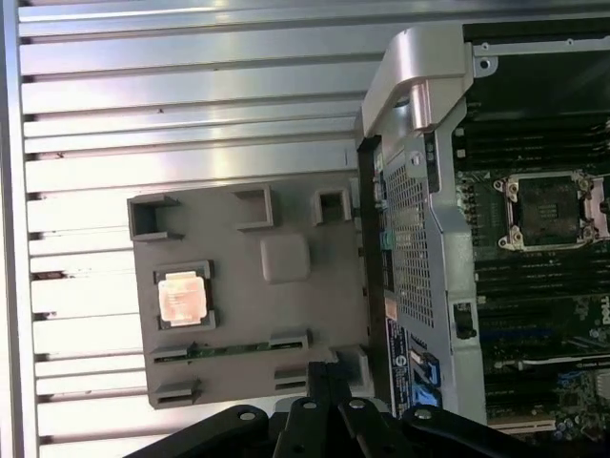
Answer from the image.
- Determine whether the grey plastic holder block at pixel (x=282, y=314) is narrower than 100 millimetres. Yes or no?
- no
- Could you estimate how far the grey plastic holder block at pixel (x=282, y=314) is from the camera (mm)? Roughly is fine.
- around 366 millimetres
